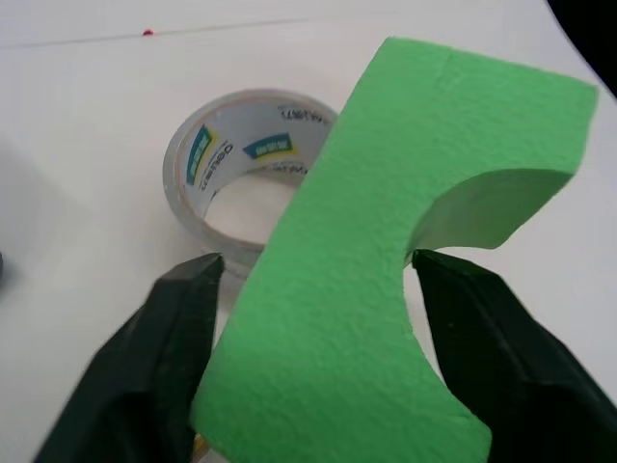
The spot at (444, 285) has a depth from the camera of 0.08 m.
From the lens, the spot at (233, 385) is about 0.07 m away.
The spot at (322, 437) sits 0.06 m from the camera.
